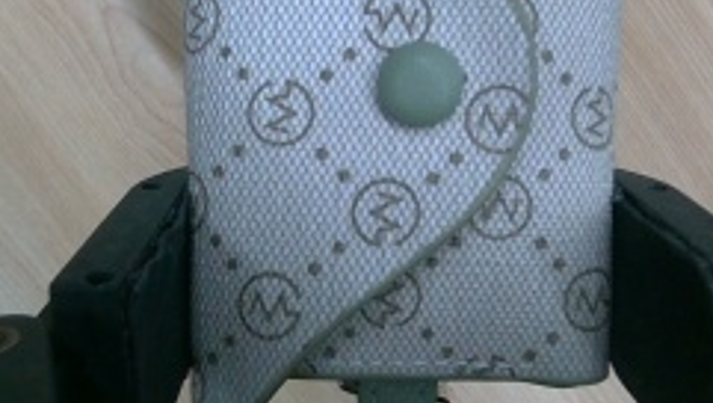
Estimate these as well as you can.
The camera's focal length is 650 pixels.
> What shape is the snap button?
The snap button is round.
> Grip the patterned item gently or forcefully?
Gently
> What's the z-distance of point (631, 122) from the camera? Reply in plain English.
About 0.268 metres.
> Estimate how far from the lens the small grey patterned pouch near (403, 93) is. Reply in plain English.
Estimated at 0.078 metres.
> Give the depth of point (409, 229) relative to the camera. Reply in plain English.
0.081 metres or so.
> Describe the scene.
A grey patterned item with a curved flap and a round snap is in view between two dark gripper fingers. Behind it is a light wood-grain surface.
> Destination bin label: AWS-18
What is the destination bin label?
The destination bin label is AWS-18.
